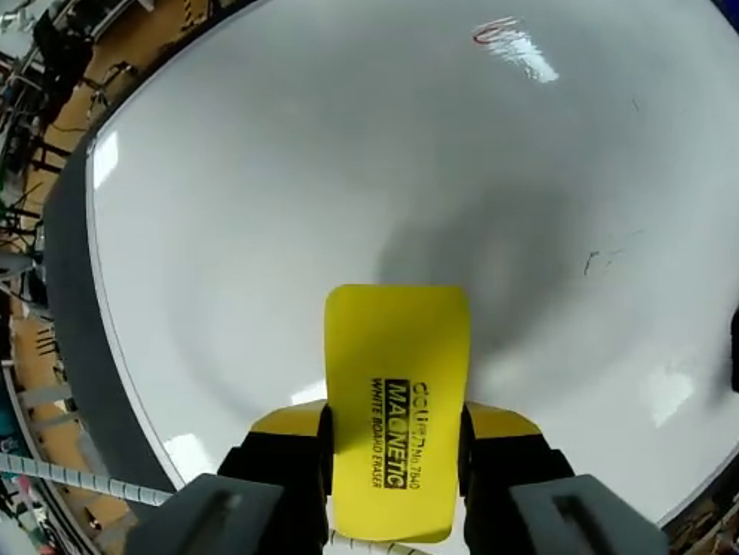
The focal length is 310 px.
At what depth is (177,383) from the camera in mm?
184

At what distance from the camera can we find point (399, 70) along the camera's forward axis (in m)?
0.162

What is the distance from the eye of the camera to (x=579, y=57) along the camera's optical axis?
0.140m

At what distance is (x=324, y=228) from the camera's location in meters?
0.167

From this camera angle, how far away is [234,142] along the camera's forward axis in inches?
7.10

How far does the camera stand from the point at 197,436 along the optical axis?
18.1 cm

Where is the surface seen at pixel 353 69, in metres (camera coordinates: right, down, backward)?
(-0.013, -0.132, -0.168)

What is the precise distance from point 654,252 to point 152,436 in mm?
390

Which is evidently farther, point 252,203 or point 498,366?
point 252,203

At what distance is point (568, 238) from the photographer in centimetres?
14.3

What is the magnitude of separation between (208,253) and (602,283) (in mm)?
235

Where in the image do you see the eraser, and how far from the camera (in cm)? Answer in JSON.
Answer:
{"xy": [397, 369], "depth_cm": 9.2}

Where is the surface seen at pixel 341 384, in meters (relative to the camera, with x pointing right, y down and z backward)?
(-0.009, 0.033, -0.094)

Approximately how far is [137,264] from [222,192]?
9.7 cm

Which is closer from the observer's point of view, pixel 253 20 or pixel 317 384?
pixel 317 384

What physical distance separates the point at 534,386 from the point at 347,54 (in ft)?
0.762

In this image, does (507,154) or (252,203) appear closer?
(507,154)

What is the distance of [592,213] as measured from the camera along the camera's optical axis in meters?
0.140
